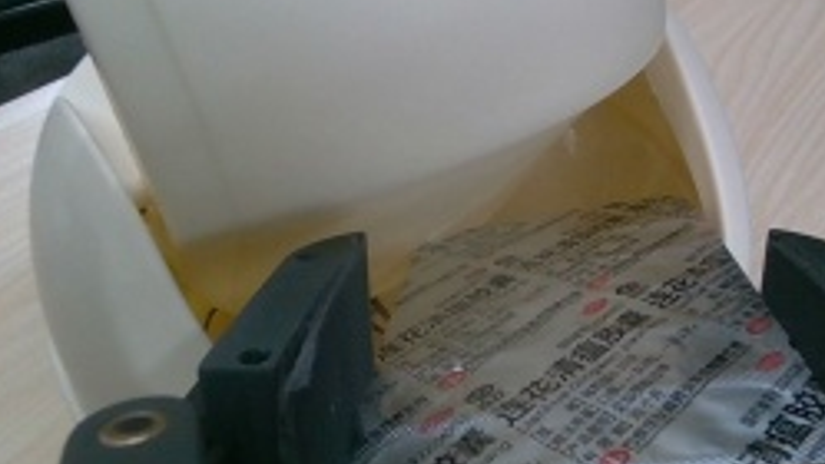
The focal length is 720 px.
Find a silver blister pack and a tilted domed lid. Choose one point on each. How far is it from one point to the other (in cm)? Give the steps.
Silver blister pack: pixel (591, 372), depth ≈ 9.1 cm
Tilted domed lid: pixel (342, 24), depth ≈ 8.6 cm
Gap in the image plane ≈ 5.2 cm
Depth gap = 9.1 - 8.6 = 0.5 cm
Distance = √(gap in the image plane² + depth gap²) = √(5.2² + 0.5²) = 5.2 cm
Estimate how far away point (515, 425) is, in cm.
8.5
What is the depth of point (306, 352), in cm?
7.2
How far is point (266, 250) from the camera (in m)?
0.081
